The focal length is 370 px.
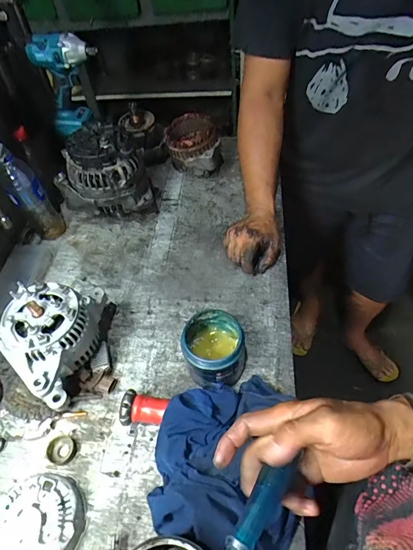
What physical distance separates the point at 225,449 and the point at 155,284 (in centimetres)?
41.8

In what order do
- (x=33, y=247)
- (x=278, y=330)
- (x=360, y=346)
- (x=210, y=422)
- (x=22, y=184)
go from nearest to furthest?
(x=210, y=422) → (x=278, y=330) → (x=22, y=184) → (x=33, y=247) → (x=360, y=346)

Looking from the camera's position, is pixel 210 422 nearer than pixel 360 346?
Yes

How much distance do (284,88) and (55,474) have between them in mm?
775

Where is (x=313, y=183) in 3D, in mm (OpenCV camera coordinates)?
(266, -228, 907)

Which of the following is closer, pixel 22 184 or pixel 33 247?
pixel 22 184

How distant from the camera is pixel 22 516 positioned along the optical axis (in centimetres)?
46.1

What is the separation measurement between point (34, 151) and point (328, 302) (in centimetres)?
112.2

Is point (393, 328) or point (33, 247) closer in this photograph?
point (33, 247)

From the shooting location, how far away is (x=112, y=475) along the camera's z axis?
0.515m

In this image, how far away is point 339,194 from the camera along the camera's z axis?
932 millimetres

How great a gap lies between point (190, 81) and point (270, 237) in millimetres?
1270

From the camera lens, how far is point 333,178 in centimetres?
88.9

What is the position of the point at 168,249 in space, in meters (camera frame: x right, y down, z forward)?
(-0.079, -0.054, 0.768)

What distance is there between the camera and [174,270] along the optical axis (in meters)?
0.733

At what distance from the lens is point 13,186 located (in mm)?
684

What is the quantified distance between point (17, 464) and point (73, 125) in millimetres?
728

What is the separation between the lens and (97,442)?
0.543 m

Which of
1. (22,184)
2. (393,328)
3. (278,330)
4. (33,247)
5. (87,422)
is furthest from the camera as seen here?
(393,328)

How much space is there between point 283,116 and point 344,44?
0.162 metres

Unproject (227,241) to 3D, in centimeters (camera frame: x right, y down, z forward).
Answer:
(4.2, -6.6, 72.2)

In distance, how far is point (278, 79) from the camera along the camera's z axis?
0.709 metres

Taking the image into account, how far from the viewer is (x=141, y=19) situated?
143.1cm
